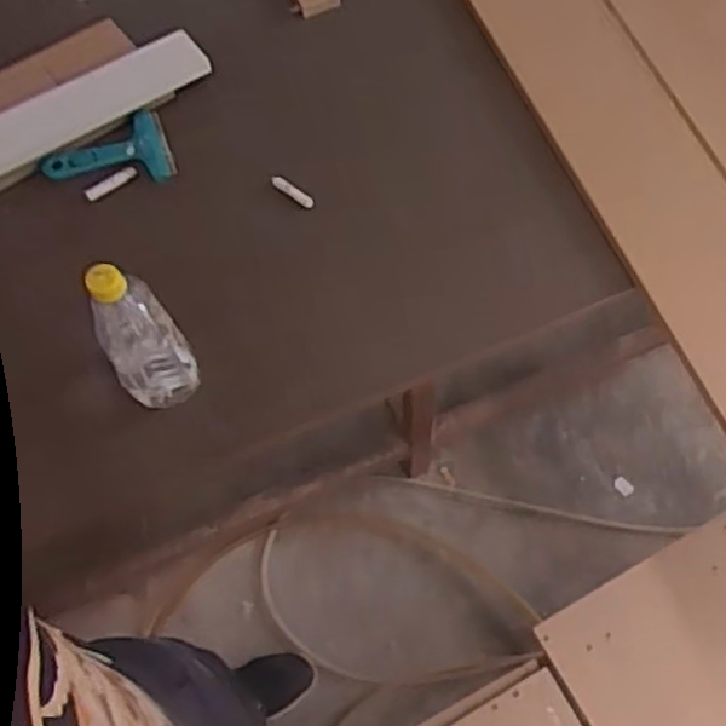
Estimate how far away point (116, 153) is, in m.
0.985
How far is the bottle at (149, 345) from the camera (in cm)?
81.9
